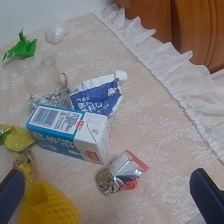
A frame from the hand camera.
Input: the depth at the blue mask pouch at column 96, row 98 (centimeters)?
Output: 29.5 centimeters.
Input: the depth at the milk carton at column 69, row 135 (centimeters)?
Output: 23.3 centimeters.
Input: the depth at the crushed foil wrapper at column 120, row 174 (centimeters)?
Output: 23.0 centimeters.
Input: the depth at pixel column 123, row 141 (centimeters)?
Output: 29.5 centimeters.
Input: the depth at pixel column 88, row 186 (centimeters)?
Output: 25.5 centimeters.
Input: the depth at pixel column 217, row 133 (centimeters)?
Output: 27.5 centimeters.
